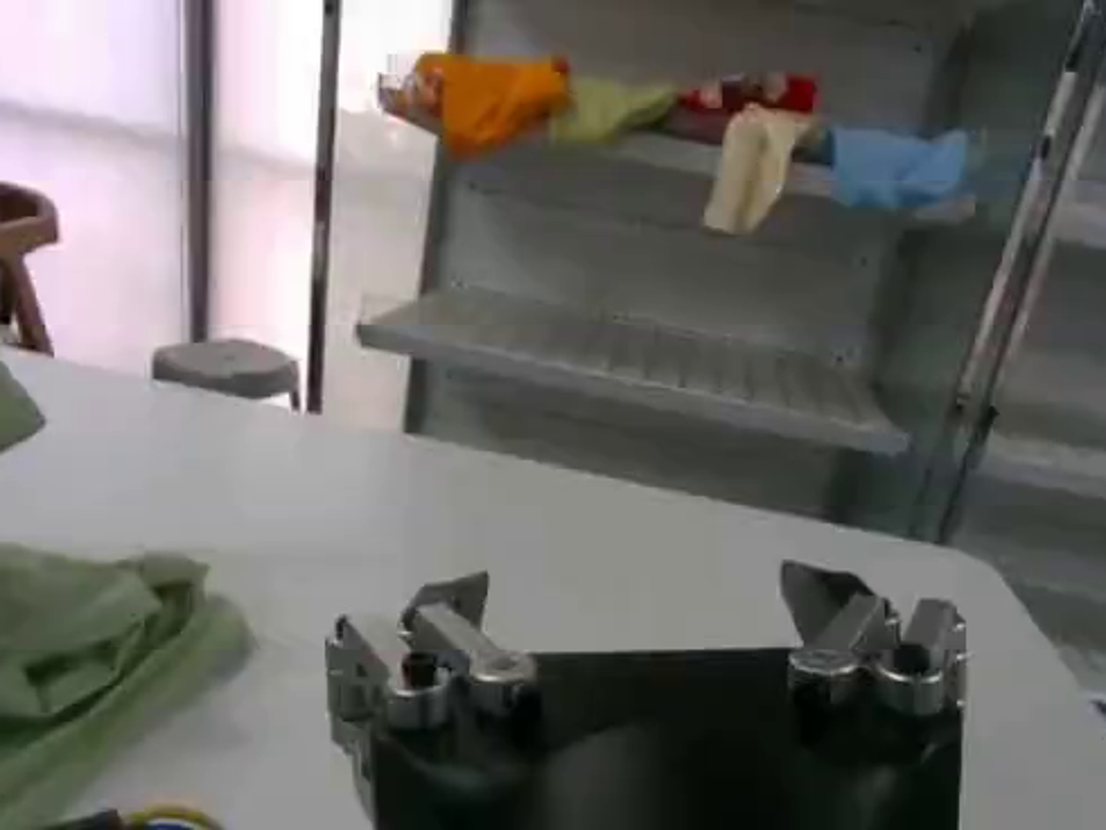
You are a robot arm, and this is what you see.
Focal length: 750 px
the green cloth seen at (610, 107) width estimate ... 78 mm
